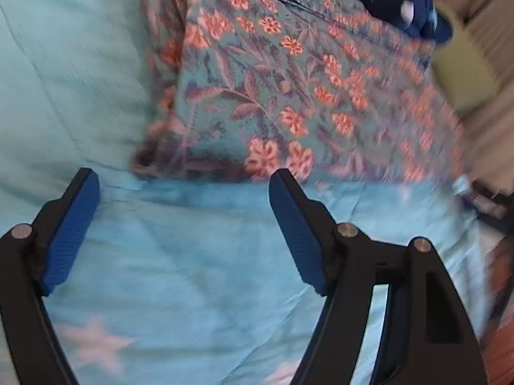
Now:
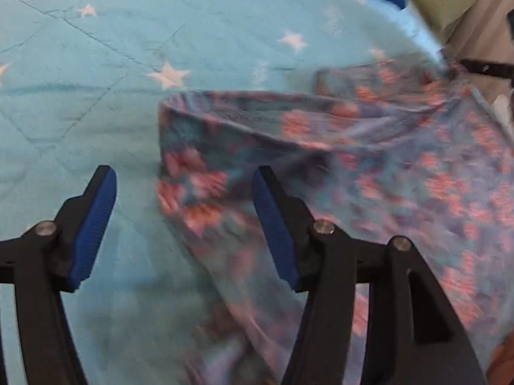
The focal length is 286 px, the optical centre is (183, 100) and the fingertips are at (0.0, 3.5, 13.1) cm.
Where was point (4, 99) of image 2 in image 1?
[8, 1]
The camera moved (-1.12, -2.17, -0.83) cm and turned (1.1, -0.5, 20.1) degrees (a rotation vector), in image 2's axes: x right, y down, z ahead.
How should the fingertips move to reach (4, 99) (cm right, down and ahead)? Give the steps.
Match in image 1: (8, 1)
Lens distortion: too large to triangulate
Estimated depth ≈ 17.3 cm
Right of the camera ≈ -12.6 cm
Down from the camera ≈ -0.1 cm
From the fingertips = (right, down, depth) - fingertips = (-12.6, -0.1, 17.3) - (0.0, 3.5, 13.1) = (-12.6, -3.6, 4.2) cm
Between the fingers? no
